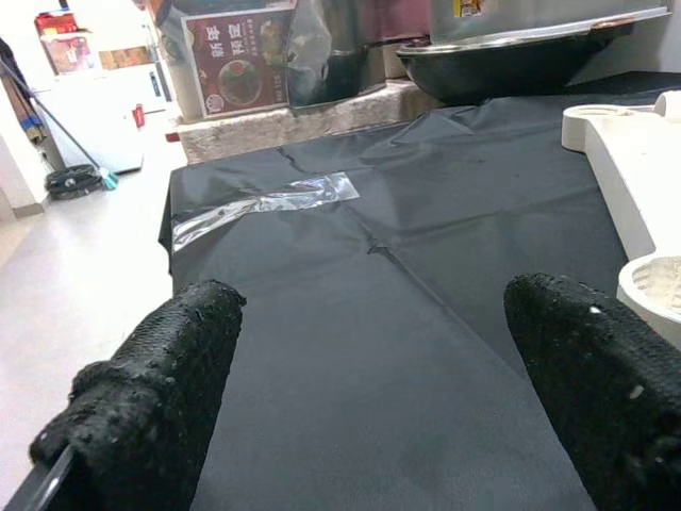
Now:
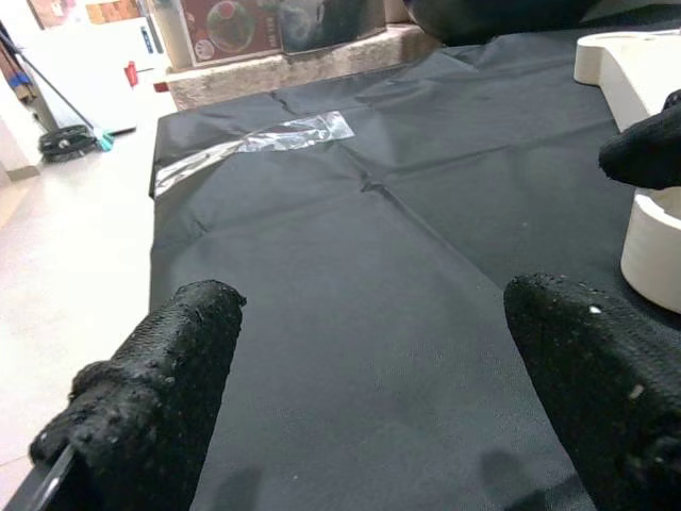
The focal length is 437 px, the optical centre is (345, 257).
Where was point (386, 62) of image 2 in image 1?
[386, 116]
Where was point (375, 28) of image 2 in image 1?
[375, 84]
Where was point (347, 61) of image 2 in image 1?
[349, 115]
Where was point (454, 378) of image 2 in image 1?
[457, 440]
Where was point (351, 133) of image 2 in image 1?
[357, 195]
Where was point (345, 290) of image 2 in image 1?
[355, 352]
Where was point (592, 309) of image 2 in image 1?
on the gripper
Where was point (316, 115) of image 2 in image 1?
[324, 175]
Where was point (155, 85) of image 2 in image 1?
[167, 135]
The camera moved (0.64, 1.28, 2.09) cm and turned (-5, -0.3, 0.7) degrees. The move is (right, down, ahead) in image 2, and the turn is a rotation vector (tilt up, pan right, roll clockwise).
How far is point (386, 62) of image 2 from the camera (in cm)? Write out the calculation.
In image 1: (386, 116)
Lens distortion: small
Corrected for the turn = (386, 116) rotated by (5, 0.3, -0.7) degrees = (388, 72)
Disparity in y = 72 - 62 = 10 px
Pixels from centre = 72 - 257 = -185 px
Depth = (focal length · move down - pixels from centre · move ahead) / disparity = (437 · 1.28 - (-185) · 2.09) / 10 = (559.36 - (-386.65)) / 10 = 946.01 / 10 = 94.6 cm
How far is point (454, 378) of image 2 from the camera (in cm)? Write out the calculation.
In image 1: (457, 440)
Lens distortion: small
Corrected for the turn = (457, 440) rotated by (5, 0.3, -0.7) degrees = (458, 396)
Disparity in y = 396 - 378 = 18 px
Pixels from centre = 396 - 257 = 139 px
Depth = (focal length · move down - pixels from centre · move ahead) / disparity = (437 · 1.28 - 139 · 2.09) / 18 = (559.36 - 290.51) / 18 = 268.85 / 18 = 14.9 cm
